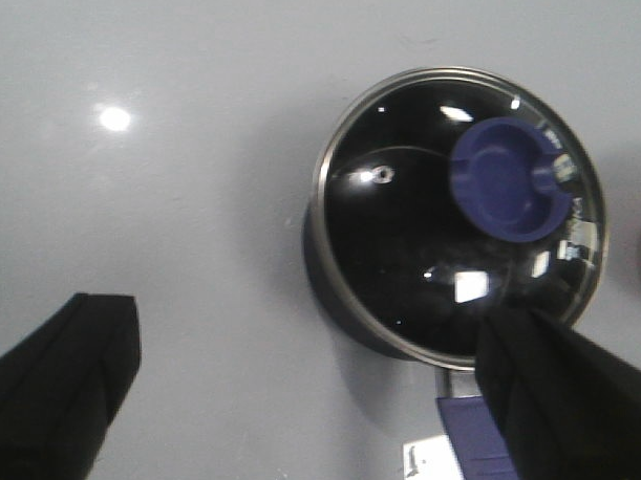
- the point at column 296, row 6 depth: 0.403 m.
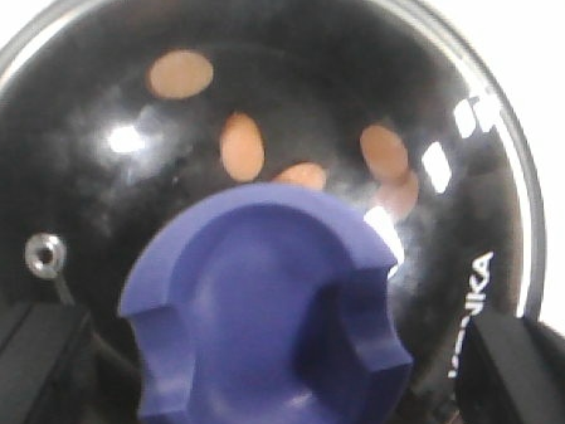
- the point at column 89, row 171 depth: 0.224 m.
